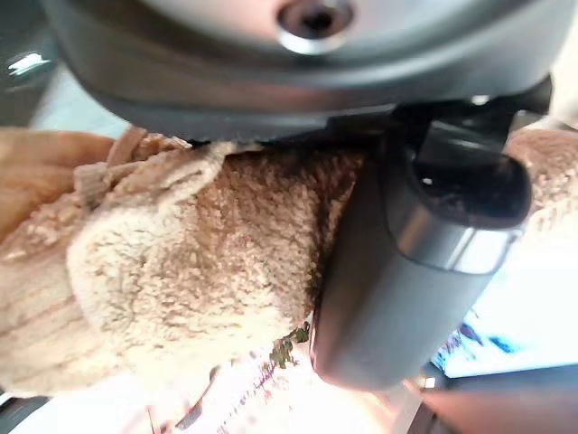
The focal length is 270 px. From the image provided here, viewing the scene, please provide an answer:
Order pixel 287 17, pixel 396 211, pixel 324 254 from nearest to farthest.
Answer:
pixel 287 17 → pixel 396 211 → pixel 324 254

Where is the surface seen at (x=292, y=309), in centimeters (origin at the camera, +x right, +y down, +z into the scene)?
(-0.4, 2.5, 8.5)

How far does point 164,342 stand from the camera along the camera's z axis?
0.08m

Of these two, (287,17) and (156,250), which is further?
(156,250)

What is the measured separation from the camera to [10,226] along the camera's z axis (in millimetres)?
84

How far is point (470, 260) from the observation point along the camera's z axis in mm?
57

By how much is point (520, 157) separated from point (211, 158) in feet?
0.29

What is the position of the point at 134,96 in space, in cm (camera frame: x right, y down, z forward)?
(-3.1, -2.4, 5.0)

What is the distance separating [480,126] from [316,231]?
4.7cm

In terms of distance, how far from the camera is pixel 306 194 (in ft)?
0.26

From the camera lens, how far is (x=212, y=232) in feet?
0.25

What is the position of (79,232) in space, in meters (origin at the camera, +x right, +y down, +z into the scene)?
(-0.062, 0.001, 0.076)

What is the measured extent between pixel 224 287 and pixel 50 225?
0.06 m

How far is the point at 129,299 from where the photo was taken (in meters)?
0.08

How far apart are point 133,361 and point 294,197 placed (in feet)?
0.23

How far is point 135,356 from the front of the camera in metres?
0.08

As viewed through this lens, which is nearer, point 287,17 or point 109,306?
point 287,17

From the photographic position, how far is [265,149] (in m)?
0.08

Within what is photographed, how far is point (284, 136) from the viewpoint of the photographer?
64mm

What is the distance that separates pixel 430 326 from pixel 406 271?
0.02 meters

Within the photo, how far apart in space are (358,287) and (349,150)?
38mm

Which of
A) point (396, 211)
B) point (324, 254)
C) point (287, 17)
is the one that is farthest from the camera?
point (324, 254)

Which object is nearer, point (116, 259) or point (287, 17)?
point (287, 17)
